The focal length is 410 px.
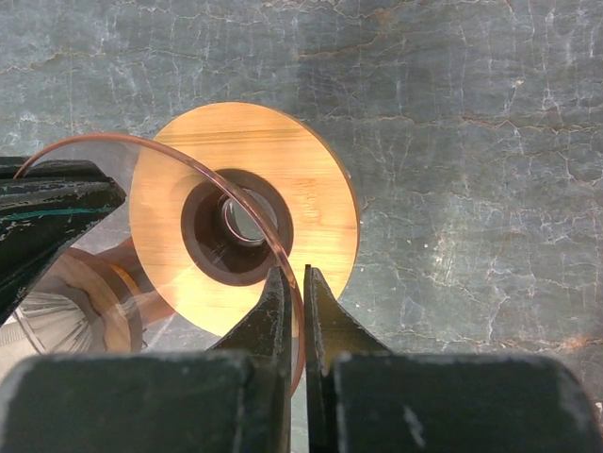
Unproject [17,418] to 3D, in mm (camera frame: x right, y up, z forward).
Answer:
(-22, -15, 32)

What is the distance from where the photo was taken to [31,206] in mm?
127

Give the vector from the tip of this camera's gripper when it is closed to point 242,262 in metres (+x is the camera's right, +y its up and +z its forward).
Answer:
(-0.030, -0.001, 0.060)

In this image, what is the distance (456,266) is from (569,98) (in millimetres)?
141

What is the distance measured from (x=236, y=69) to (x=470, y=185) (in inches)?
8.06

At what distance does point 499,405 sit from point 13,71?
0.482 m

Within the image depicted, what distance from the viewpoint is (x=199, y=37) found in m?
0.328

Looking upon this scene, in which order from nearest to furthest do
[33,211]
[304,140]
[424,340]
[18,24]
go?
[33,211]
[304,140]
[424,340]
[18,24]

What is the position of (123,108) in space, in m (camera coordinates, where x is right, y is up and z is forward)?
(-0.158, 0.105, 0.362)

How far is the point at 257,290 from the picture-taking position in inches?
8.01

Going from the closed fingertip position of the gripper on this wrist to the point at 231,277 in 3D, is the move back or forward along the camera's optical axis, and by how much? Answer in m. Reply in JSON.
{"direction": "forward", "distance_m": 0.057}

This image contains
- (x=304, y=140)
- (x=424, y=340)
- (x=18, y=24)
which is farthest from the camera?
(x=18, y=24)

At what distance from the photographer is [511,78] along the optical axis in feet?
0.912

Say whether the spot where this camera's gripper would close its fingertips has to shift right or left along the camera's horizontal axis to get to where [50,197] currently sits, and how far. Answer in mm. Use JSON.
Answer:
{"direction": "left", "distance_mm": 80}

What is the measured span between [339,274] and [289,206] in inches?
1.56

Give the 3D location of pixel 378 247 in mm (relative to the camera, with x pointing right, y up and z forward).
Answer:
(63, -17, 331)

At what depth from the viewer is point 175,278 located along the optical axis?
0.213 meters

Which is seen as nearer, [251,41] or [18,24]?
[251,41]

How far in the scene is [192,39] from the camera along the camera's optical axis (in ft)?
1.084

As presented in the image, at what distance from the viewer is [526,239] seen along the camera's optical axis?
0.300 m

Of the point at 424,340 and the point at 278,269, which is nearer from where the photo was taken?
the point at 278,269

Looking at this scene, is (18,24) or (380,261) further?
(18,24)

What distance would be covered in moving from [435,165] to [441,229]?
0.050m

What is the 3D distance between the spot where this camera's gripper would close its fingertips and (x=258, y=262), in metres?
0.062

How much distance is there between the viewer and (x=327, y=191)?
18.2 cm

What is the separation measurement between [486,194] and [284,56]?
7.35 inches

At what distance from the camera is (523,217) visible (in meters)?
0.297
